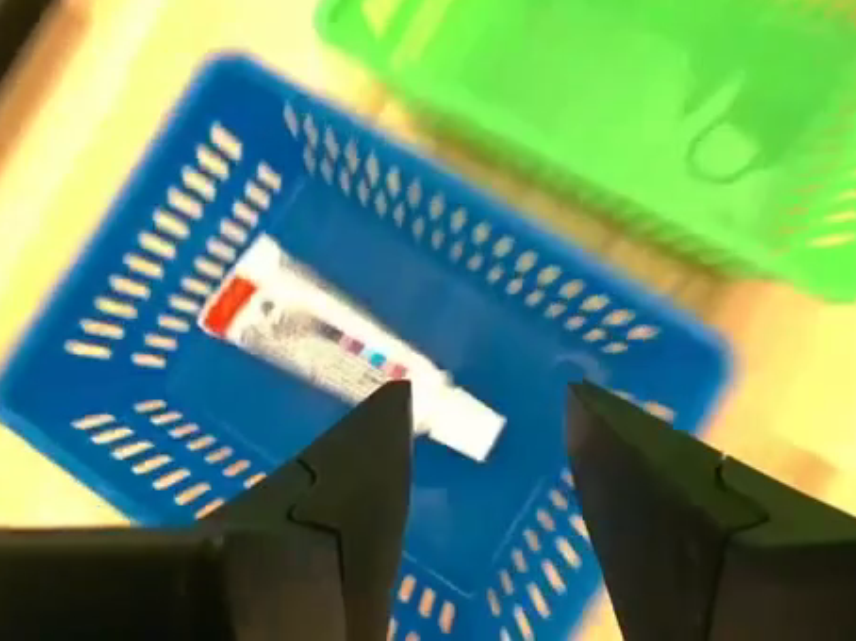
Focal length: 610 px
The left/right displacement of the blue bin at (112, 321) relative to the tool tip is 10.4 centimetres to the left.
The gap from the gripper tips to the white tube at (338, 345) is around 9.0 centimetres.
In the gripper's forward direction, the gap from the tips to the blue bin at (112, 321) measures 6.7 centimetres.
